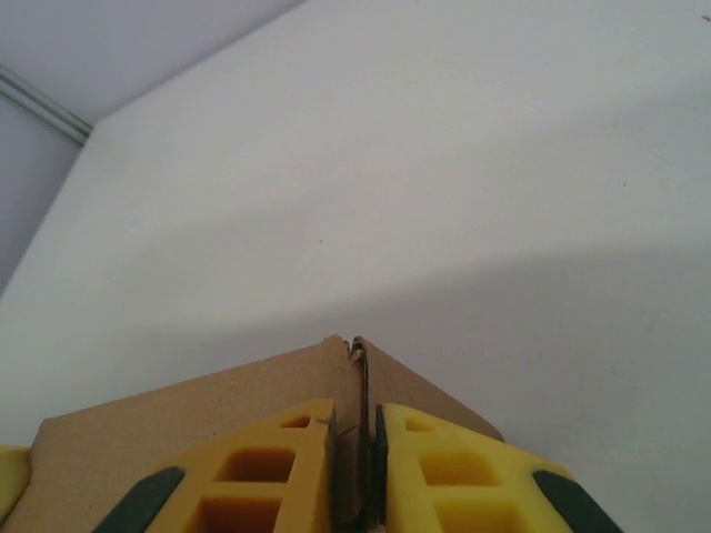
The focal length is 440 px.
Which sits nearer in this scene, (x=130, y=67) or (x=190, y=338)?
(x=190, y=338)

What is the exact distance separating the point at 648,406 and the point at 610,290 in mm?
44

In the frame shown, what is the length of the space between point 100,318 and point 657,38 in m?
0.440

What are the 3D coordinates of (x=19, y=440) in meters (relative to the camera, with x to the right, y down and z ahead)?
(-0.285, 0.147, 0.361)

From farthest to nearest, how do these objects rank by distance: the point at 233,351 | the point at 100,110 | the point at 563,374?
the point at 100,110
the point at 233,351
the point at 563,374

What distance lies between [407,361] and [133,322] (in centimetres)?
24.9

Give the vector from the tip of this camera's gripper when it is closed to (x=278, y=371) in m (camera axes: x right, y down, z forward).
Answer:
(-0.024, -0.005, 0.033)

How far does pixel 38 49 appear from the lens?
0.585m

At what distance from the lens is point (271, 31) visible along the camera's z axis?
1.493ft

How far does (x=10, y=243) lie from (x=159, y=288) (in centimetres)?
44.8

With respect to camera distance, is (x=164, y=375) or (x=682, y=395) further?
(x=164, y=375)

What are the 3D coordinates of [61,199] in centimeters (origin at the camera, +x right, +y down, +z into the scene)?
(-40.7, -9.1, 59.1)

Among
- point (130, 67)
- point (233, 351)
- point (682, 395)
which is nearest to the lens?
point (682, 395)

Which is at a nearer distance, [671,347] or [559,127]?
[671,347]

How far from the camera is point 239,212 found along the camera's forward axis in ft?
1.095

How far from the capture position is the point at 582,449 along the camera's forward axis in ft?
0.496

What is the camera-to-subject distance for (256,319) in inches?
10.65

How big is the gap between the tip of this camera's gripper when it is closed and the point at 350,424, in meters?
0.012

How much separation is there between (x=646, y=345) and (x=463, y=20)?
0.786 ft

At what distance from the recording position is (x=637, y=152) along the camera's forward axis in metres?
0.187

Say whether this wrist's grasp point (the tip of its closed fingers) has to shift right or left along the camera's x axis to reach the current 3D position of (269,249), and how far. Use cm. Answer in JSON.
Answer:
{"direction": "left", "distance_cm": 6.1}

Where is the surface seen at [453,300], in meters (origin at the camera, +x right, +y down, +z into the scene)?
(0.045, 0.016, 0.203)

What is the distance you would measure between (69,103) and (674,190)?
801mm

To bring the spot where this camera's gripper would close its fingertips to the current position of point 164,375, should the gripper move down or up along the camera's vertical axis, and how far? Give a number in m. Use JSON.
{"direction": "down", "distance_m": 0.040}

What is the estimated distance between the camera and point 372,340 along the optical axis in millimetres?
218

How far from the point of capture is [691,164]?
0.566 feet

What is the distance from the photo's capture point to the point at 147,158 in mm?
486
